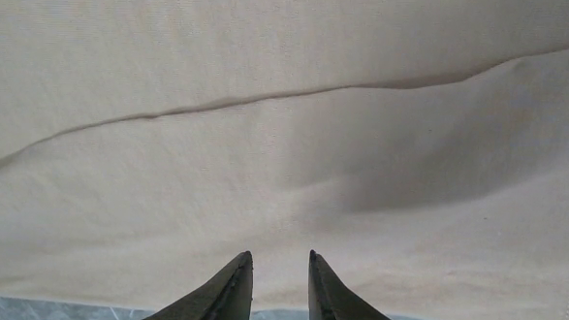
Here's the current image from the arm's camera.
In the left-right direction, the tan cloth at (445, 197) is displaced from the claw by 0.069 metres to the right.
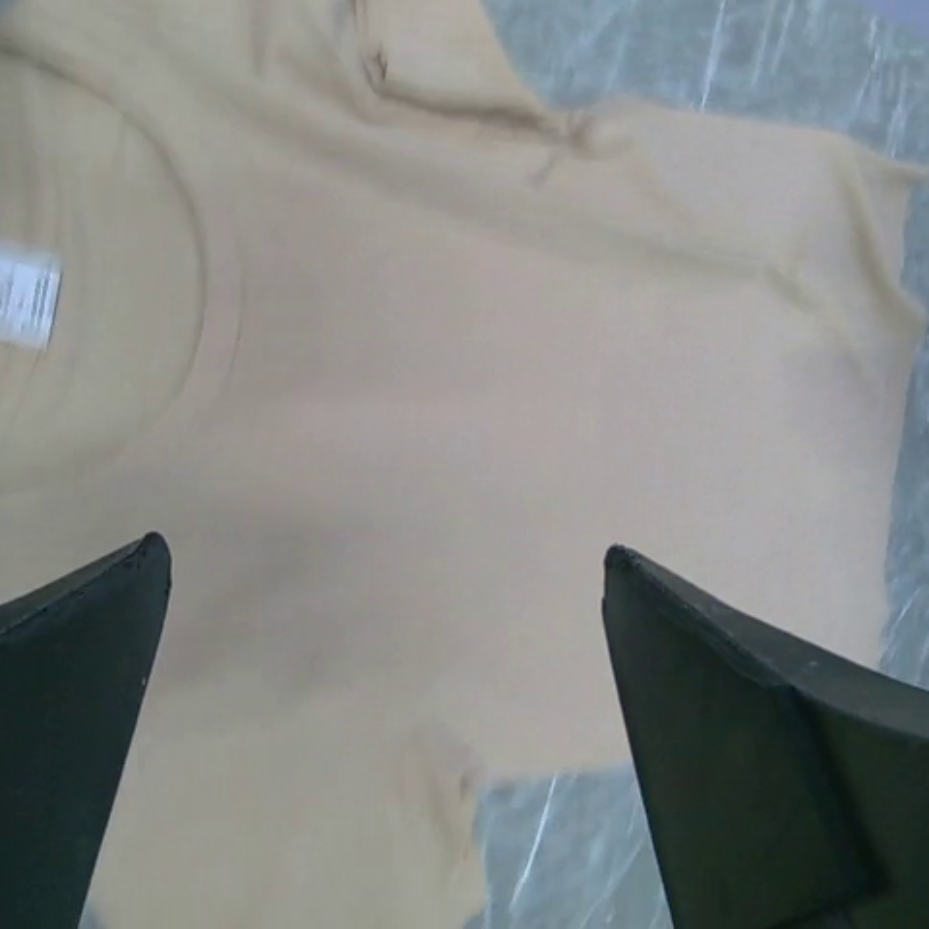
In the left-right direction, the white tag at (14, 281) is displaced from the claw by 0.151 metres to the left.
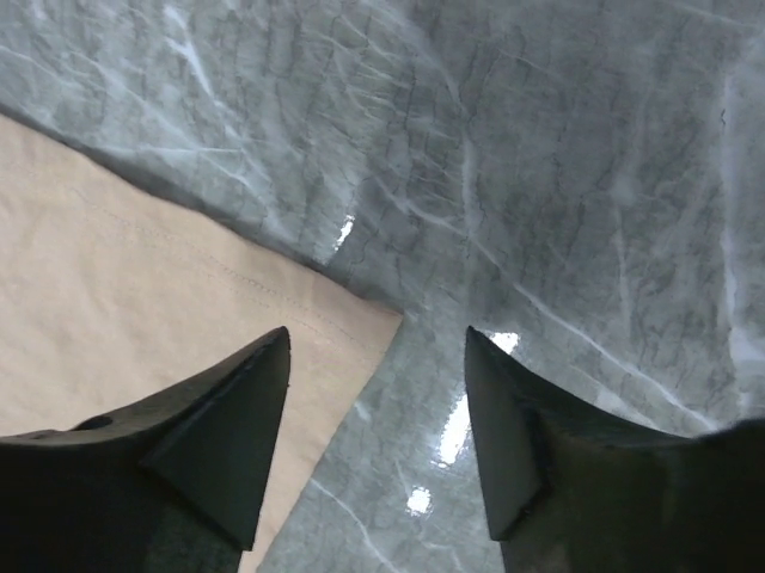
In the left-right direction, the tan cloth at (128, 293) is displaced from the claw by 0.097 metres to the left.
